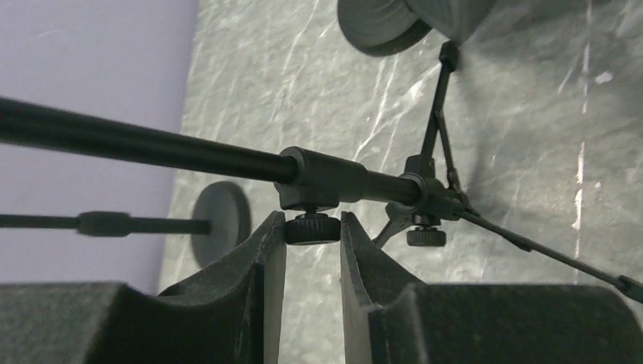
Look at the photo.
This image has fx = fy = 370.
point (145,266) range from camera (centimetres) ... 58
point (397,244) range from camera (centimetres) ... 28
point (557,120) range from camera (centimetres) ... 22
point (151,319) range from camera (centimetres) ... 4
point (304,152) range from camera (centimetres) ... 13
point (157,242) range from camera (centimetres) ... 58
